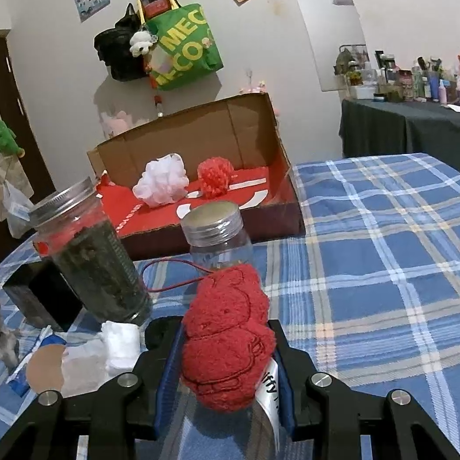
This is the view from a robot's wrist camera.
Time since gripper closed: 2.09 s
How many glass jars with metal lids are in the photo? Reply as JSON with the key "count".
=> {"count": 2}
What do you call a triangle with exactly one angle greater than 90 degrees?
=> An obtuse triangle
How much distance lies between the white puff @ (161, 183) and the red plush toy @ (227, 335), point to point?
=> Just about 35 cm.
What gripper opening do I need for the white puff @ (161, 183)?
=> I'd put it at 9 cm.
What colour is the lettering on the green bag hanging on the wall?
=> The lettering on the bag is yellow.
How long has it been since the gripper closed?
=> 2.09 s
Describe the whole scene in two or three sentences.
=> A black gripper holds a soft red object above a surface covered with a blue plaid cloth. Around it are glass jars, a dark box and an open cardboard box with fluffy items inside. Bags hang on the pale wall behind, and a dark-draped table crowded with bottles stands in the background.
